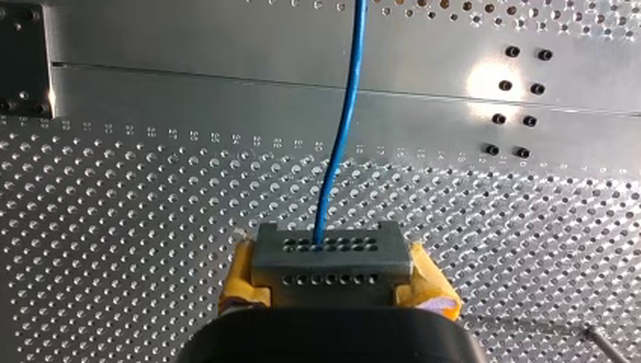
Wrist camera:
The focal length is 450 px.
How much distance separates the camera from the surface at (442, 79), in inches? Close to 16.6in.
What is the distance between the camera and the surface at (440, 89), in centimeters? 42.4cm or so.
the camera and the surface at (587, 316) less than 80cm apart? Yes.
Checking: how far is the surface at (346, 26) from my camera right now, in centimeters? It's roughly 40.7cm from the lens.
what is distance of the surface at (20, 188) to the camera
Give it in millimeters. Estimated at 451mm.
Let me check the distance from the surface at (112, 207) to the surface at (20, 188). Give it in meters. ~0.091m
